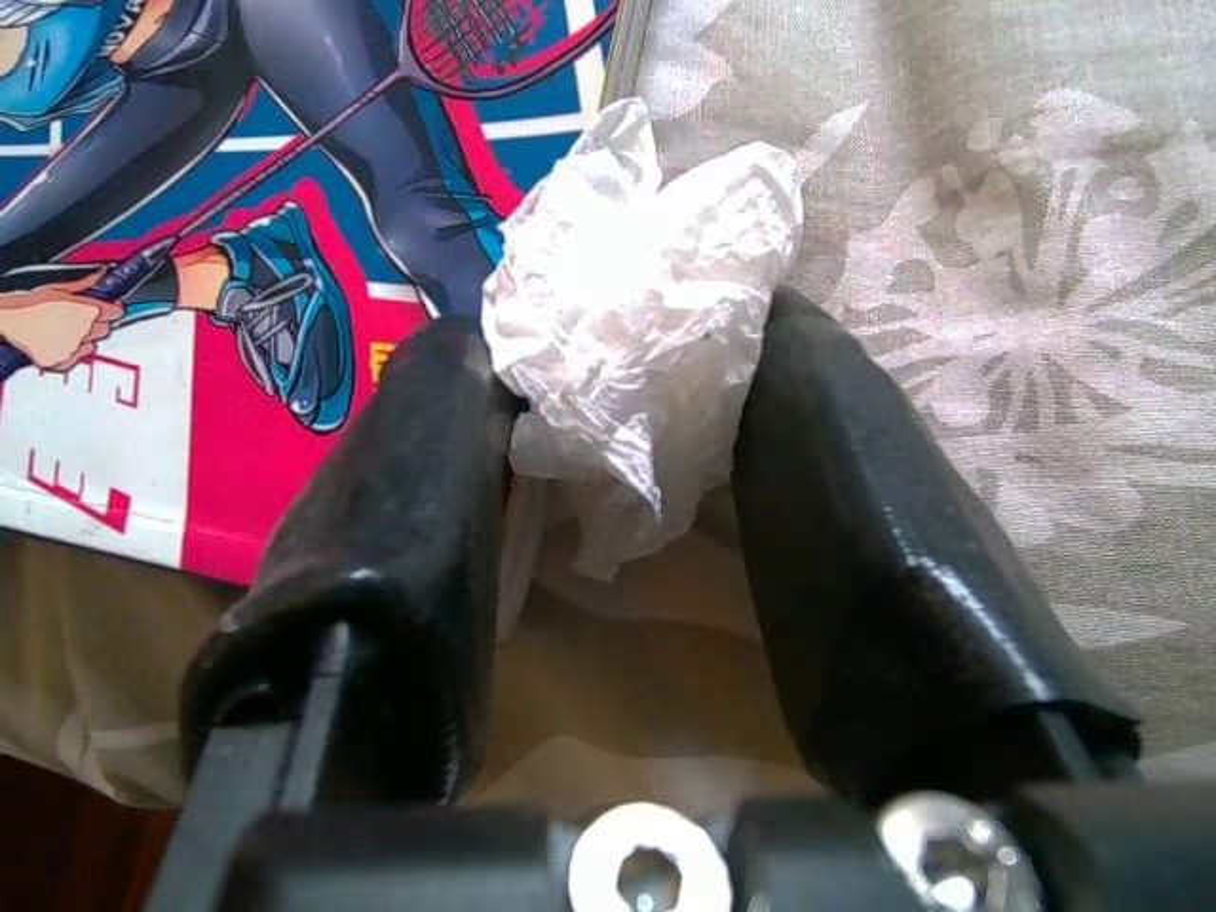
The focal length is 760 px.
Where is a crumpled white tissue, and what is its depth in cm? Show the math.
Location: (635, 312)
Edge pixels: (485, 299), (751, 378)
Apparent size = sqrt((751 - 485)^2 + (378 - 299)^2) = 277 px
Real size ≈ 3.0 cm
Distance from the camera = focal length * real size / apparent size = 760 * 3.0 / 277 = 8.2 cm
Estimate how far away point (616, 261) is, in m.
0.08
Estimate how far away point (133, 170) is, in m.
0.13
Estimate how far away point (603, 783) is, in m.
0.10
